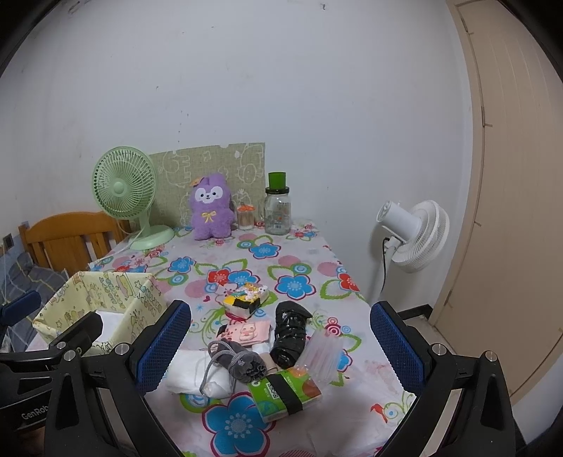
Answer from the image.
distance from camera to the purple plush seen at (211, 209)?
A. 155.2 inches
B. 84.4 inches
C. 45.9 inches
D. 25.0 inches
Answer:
D.
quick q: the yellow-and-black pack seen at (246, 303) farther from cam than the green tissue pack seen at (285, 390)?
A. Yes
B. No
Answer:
A.
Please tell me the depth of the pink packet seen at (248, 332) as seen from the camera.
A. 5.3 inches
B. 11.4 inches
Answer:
B.
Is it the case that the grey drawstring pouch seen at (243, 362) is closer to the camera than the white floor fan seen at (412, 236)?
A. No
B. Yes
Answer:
B.
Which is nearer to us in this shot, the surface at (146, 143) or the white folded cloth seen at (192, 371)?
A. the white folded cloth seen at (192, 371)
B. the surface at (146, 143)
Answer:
A.
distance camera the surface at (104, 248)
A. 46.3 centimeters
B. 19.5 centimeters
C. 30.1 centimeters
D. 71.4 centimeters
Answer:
D.
